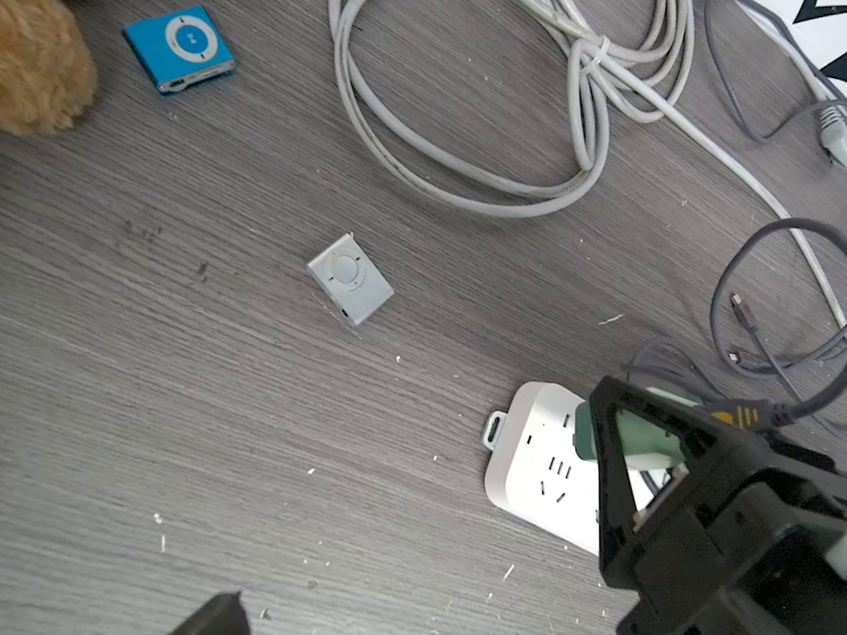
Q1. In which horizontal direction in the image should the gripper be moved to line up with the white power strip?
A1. Right

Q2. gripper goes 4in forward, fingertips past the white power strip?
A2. No

